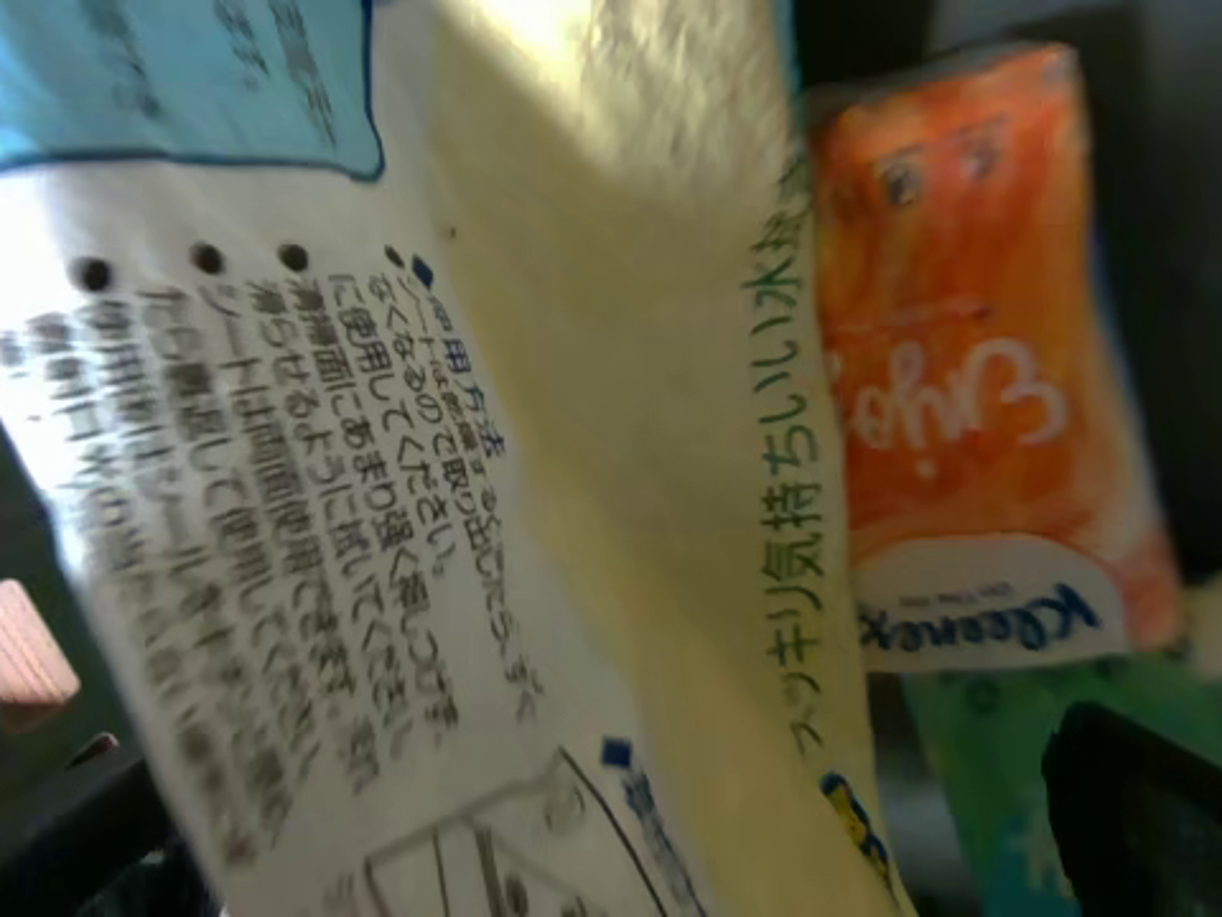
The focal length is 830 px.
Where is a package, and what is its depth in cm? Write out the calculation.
Position in the image: (1017, 574)
Edge pixels: (948, 64), (1027, 663)
Size in the image = sqrt((1027 - 948)^2 + (663 - 64)^2) = 604 px
True size: about 7.4 cm
Distance from the camera = focal length * true size / size in the image = 830 * 7.4 / 604 = 10.2 cm
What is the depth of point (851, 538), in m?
0.10
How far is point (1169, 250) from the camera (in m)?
0.11
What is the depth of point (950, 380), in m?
0.10
